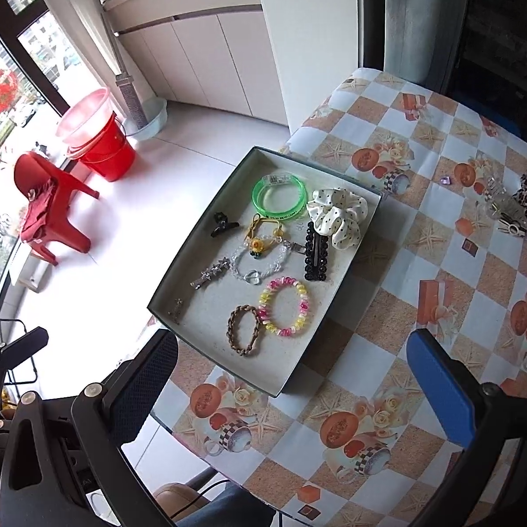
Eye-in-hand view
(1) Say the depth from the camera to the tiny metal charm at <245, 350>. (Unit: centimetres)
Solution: 32.2
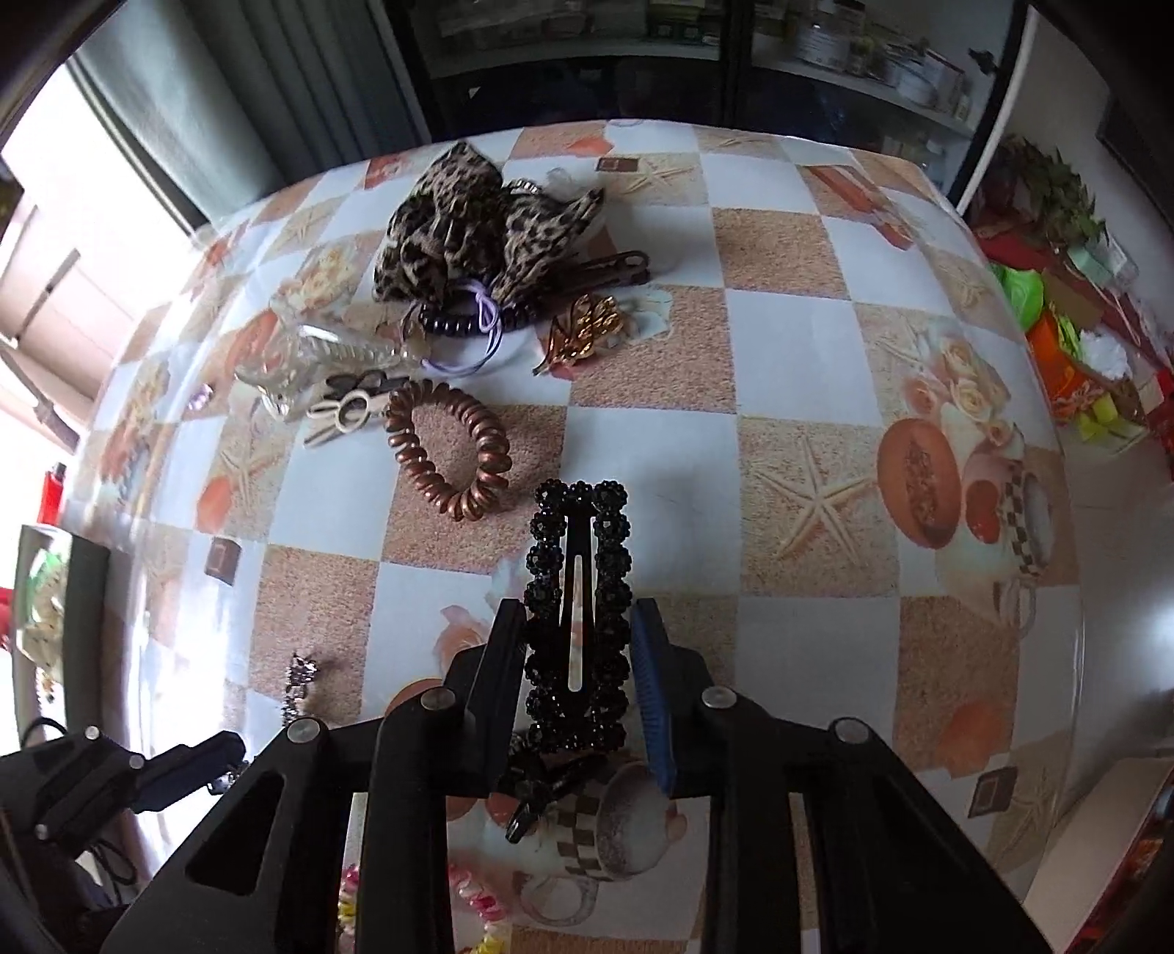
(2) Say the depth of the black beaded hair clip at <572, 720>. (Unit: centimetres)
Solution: 11.4
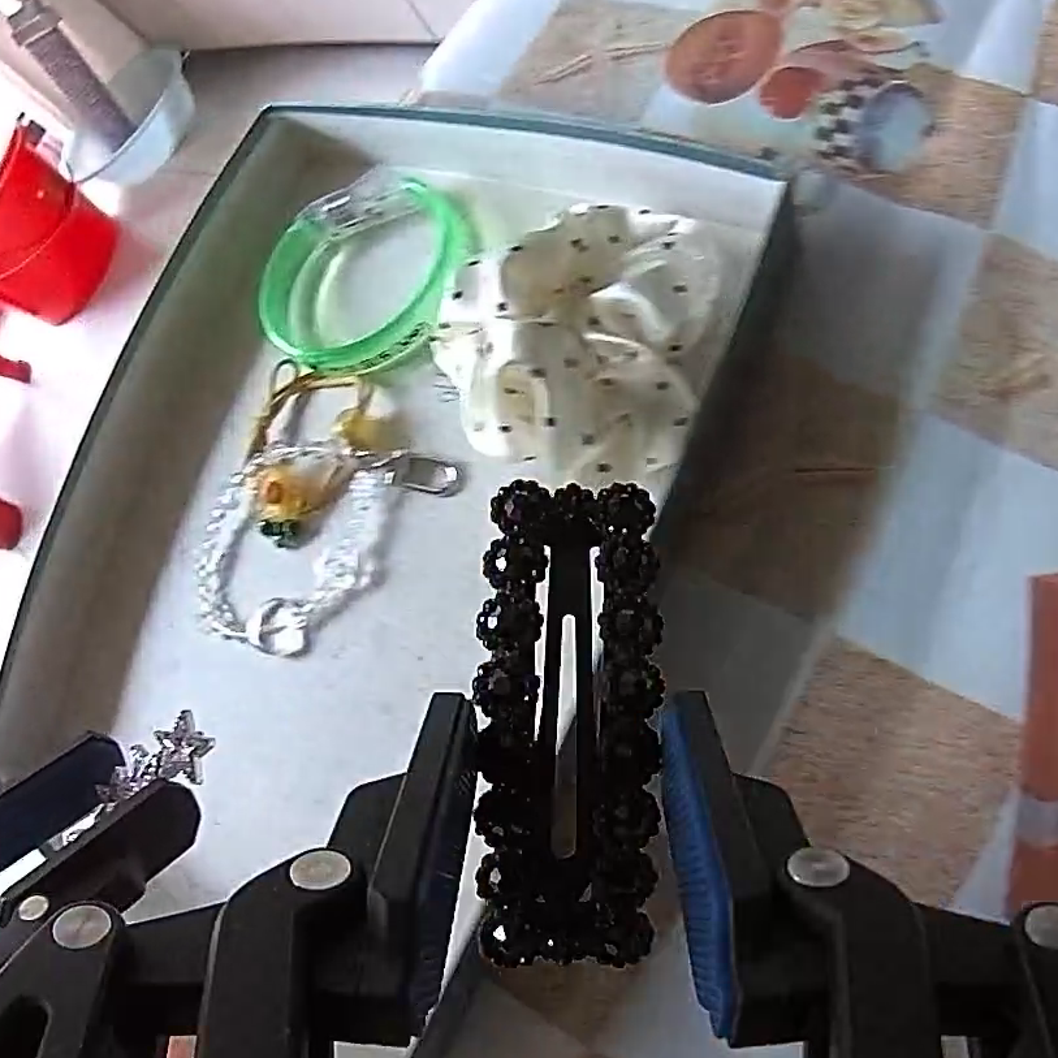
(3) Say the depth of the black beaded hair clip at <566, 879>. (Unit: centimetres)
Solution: 11.4
